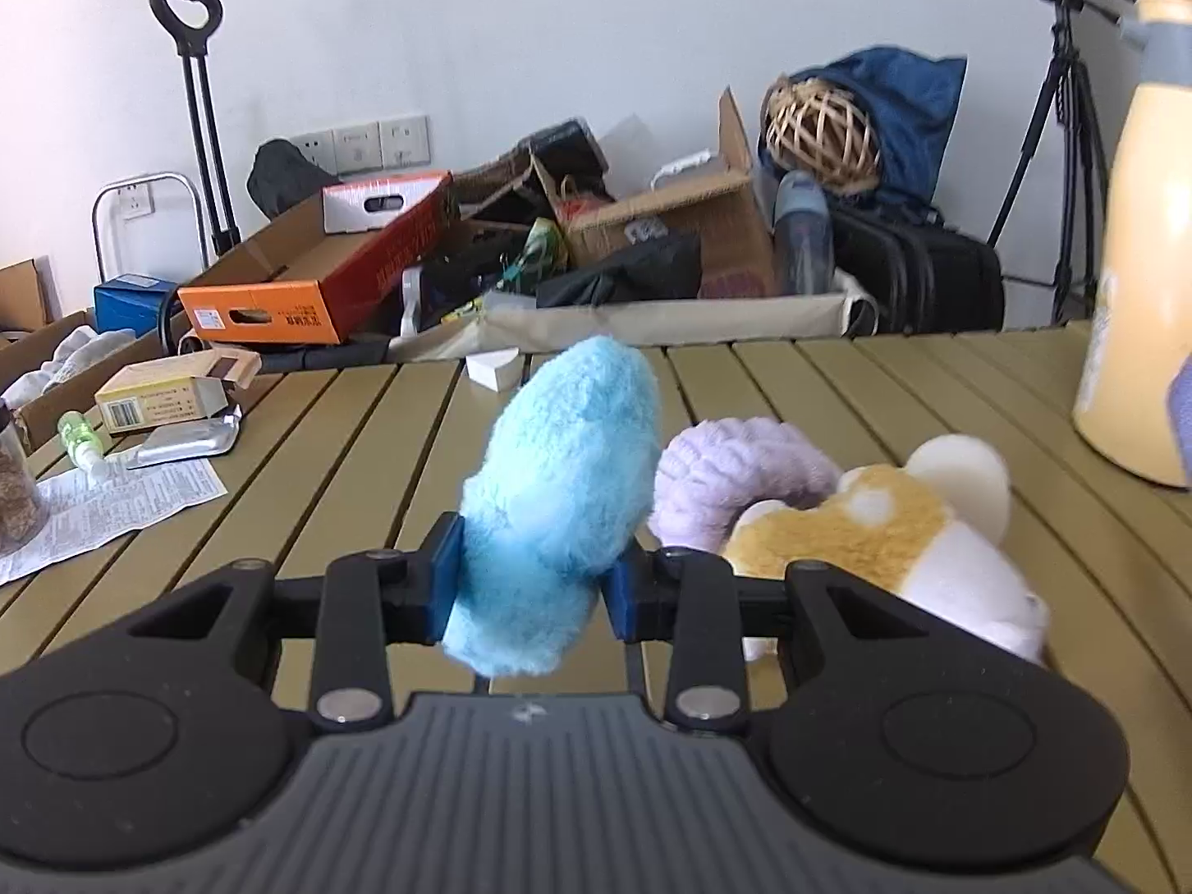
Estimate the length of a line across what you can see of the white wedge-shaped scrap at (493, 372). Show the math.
Real size ≈ 4.5 cm
Edge pixels: (468, 376), (522, 368)
Apparent size = √((522 - 468)² + (376 - 368)²) = 55 px
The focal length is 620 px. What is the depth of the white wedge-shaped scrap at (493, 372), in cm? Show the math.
Depth = focal length · real size / apparent size = 620 · 4.5 / 55 = 50.7 cm
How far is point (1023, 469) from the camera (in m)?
0.292
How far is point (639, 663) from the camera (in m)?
0.223
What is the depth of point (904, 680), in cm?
5.6
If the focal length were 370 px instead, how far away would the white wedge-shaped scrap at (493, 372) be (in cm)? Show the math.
Depth = focal length · real size / apparent size = 370 · 4.5 / 55 = 30.3 cm
